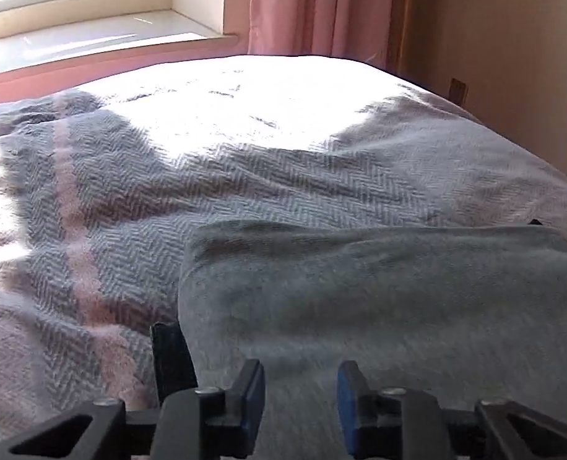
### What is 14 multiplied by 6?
14 multiplied by 6 is 84.

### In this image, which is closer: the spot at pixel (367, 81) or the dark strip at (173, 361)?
dark strip at (173, 361)

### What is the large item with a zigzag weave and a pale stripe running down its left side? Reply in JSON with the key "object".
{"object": "blanket"}

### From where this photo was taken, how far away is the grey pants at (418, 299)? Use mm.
245

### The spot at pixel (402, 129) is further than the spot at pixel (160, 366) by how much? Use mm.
290

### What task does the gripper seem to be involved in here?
It seems to be handling or folding a piece of cloth on a bed.

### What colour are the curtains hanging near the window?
The curtains are pink.

